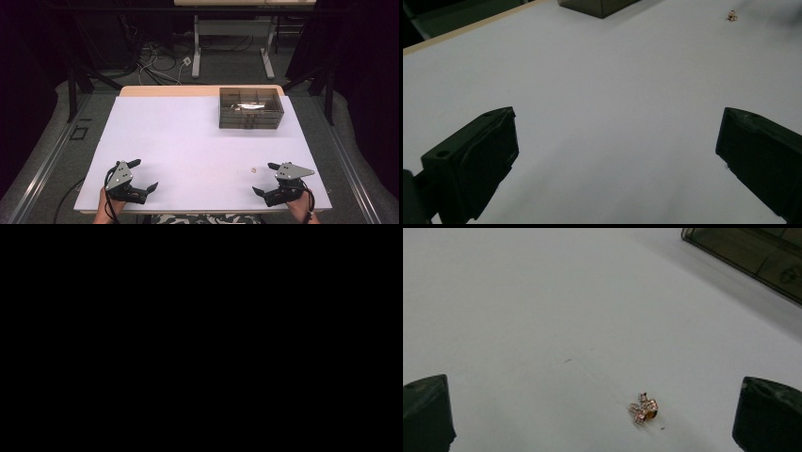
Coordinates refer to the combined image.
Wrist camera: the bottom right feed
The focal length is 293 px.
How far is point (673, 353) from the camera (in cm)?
19.9
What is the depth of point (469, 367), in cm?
18.3
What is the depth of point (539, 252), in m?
0.27
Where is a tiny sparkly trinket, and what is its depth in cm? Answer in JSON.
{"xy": [643, 408], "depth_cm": 16.9}
